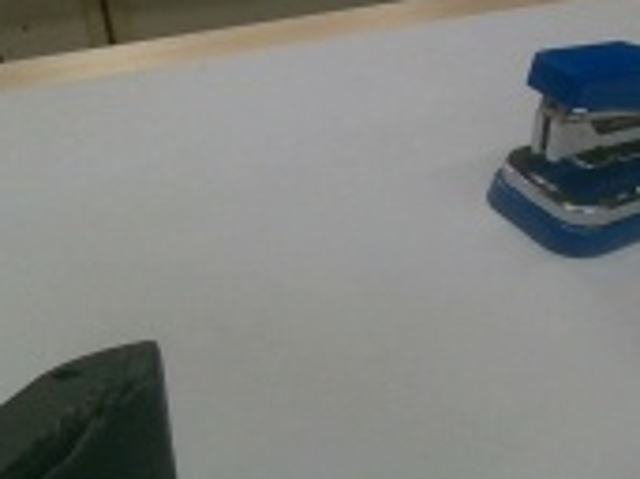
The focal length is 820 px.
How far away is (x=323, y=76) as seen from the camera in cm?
41.1

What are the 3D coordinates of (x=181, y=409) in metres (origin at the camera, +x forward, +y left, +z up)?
(0.223, 0.036, -0.046)

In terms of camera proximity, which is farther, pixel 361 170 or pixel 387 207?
pixel 361 170

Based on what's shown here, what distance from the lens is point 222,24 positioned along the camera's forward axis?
1.619m

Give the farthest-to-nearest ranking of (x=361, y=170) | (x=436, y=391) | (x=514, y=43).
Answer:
(x=514, y=43) → (x=361, y=170) → (x=436, y=391)

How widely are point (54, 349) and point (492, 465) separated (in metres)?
0.131

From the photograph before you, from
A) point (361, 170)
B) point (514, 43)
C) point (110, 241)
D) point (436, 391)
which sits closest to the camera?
point (436, 391)

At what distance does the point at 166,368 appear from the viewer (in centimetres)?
23.7

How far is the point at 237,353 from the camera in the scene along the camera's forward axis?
0.792 ft

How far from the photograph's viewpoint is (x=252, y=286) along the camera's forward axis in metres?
0.268

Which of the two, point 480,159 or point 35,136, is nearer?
point 480,159

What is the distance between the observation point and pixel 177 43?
0.521m

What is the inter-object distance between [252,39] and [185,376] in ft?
1.082

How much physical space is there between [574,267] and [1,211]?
0.204 metres

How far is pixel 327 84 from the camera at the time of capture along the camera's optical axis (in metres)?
0.402

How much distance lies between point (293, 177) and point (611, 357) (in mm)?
149

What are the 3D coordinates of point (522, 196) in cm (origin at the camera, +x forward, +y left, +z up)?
(28.9, -7.3, 1.6)

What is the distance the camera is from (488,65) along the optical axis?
1.380 ft

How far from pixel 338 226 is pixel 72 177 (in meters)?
0.109

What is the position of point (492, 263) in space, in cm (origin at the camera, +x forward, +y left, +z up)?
(27.2, -5.9, -0.8)

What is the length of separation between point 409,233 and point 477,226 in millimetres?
25

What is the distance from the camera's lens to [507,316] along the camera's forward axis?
9.76 inches
